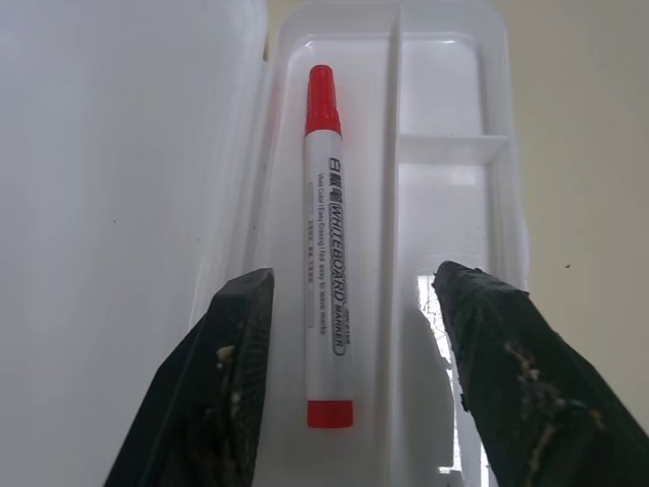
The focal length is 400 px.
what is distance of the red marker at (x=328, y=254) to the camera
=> 0.123 meters.
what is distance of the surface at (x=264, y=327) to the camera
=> 0.099 meters.
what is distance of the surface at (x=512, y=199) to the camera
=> 0.132 meters.
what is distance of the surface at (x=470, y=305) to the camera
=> 0.082 meters.
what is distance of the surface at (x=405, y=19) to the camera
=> 0.165 meters.
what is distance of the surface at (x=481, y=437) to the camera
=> 0.079 meters.
